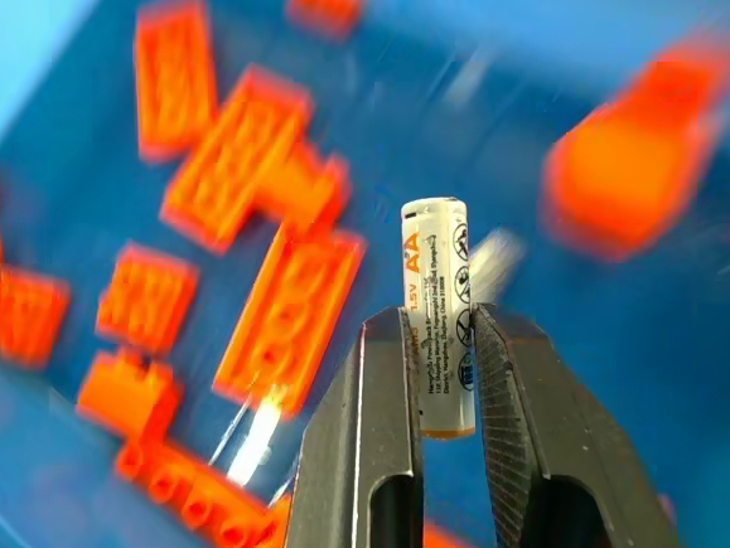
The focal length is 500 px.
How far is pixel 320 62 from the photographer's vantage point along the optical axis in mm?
198

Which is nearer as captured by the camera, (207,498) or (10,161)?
(207,498)

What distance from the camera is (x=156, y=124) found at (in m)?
0.199

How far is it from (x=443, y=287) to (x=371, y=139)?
99 millimetres

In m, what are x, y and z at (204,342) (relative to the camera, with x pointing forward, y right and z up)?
(0.178, -0.057, -0.024)

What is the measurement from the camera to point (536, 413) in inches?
2.53

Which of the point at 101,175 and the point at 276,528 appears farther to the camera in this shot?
the point at 101,175

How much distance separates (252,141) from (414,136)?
6.1 centimetres

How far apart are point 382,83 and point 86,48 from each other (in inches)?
5.46

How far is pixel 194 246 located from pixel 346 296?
0.208 feet

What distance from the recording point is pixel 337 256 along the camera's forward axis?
173mm

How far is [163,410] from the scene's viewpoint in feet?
0.550

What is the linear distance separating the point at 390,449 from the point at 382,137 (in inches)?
5.59

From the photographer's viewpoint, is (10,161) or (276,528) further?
(10,161)

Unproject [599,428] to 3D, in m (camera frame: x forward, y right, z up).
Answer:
(0.063, 0.030, -0.020)

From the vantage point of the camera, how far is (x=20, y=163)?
0.217 m

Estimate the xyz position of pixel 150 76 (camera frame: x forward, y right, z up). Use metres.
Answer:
(0.206, -0.089, 0.082)

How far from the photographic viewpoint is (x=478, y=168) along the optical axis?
0.569ft

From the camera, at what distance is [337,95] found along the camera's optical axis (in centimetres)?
19.3

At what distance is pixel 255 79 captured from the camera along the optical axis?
0.659ft

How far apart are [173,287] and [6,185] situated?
10.3 cm
